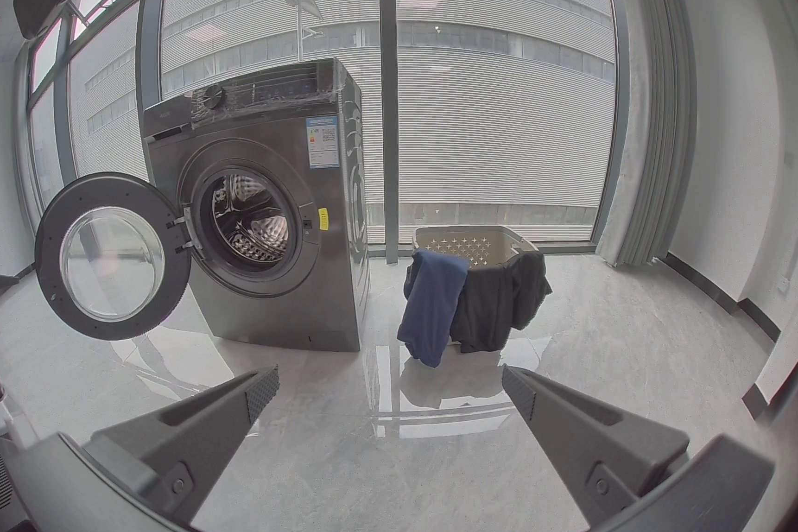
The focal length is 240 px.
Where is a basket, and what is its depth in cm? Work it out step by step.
Location: (477, 243)
Opposite edges: (414, 246), (535, 246)
Size in the image = 535 - 414 = 121 px
Real size ≈ 41.3 cm
Depth = focal length × real size / size in the image = 240 × 41.3 / 121 = 81.9 cm
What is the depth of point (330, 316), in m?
0.693
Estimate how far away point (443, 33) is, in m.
0.944
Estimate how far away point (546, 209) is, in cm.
135.1
